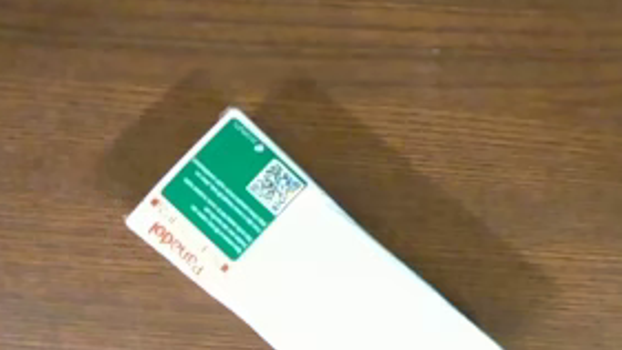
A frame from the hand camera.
### Compute the depth of point (147, 313) in camera coordinates. Report lengths in inches.
10.6

### I'd like to know the distance between point (147, 313) and point (153, 131). Report lengths in inches.
2.5

### What is the depth value of point (153, 131) in inches?
10.8

